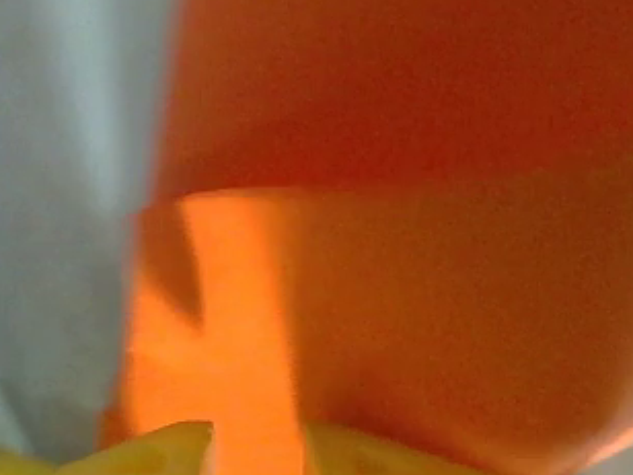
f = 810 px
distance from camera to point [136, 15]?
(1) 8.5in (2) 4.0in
(2)
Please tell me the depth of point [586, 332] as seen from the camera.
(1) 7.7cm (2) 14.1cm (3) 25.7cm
(1)
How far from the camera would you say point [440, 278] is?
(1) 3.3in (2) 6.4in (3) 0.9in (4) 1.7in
(1)
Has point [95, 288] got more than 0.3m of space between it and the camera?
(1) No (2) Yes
(1)
